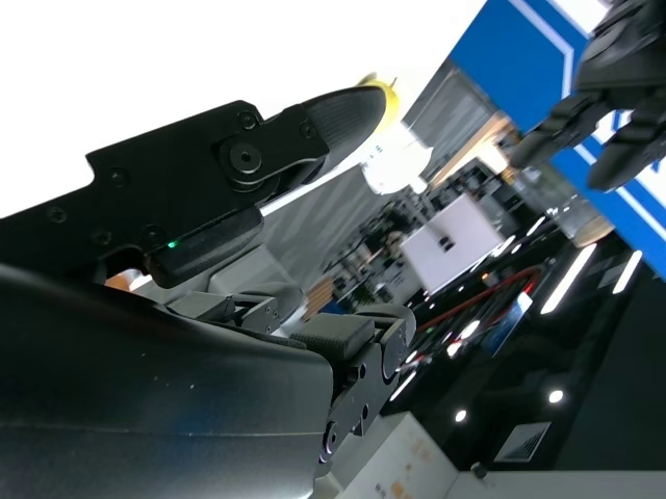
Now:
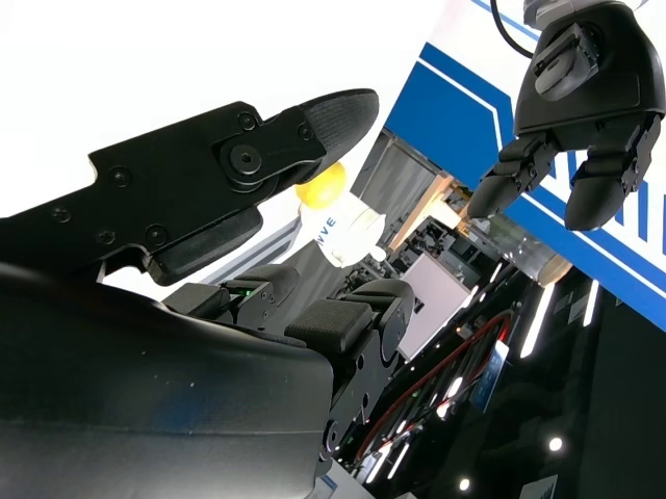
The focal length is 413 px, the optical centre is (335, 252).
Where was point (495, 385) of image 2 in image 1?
[510, 333]
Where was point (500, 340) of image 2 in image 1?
[524, 292]
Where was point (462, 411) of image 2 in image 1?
[472, 352]
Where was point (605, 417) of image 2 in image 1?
[611, 381]
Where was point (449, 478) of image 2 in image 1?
[447, 408]
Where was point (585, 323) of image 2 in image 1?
[616, 291]
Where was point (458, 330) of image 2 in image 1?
[484, 277]
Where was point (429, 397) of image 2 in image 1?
[443, 334]
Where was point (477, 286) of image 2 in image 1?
[513, 236]
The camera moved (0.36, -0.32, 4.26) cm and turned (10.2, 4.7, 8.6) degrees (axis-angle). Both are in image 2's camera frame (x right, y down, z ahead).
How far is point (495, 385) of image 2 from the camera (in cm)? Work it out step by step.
Same point in image 1: (510, 333)
Lens distortion: small
Corrected for the turn = (510, 333) rotated by (-10.2, -4.7, -8.6) degrees = (494, 383)
Shift in y = 383 - 385 = -2 px, too small to triangulate
Depth: about 395.4 cm
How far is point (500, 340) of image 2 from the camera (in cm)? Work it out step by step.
Same point in image 1: (524, 292)
Lens distortion: small
Corrected for the turn = (524, 292) rotated by (-10.2, -4.7, -8.6) degrees = (498, 339)
Shift in x = 498 - 500 = -2 px, too small to triangulate
Depth: about 428.0 cm
